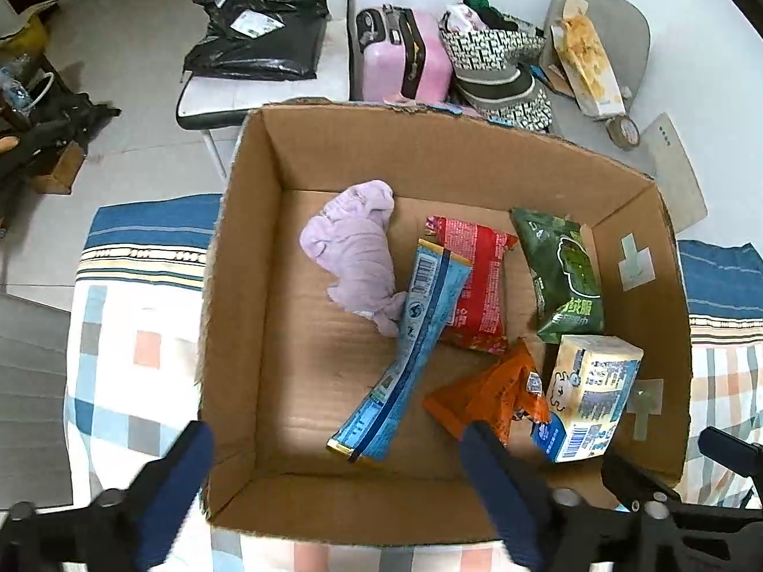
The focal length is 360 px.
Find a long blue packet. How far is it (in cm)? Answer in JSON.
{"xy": [412, 349], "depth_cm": 22.9}
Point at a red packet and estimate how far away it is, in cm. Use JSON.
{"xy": [478, 285], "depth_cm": 25.1}
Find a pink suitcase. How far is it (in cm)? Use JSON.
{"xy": [406, 54], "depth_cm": 64.3}
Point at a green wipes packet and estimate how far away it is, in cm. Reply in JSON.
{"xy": [565, 274], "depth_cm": 23.0}
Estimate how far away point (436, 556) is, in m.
0.240
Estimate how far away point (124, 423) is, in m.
0.253
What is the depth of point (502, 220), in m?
0.287
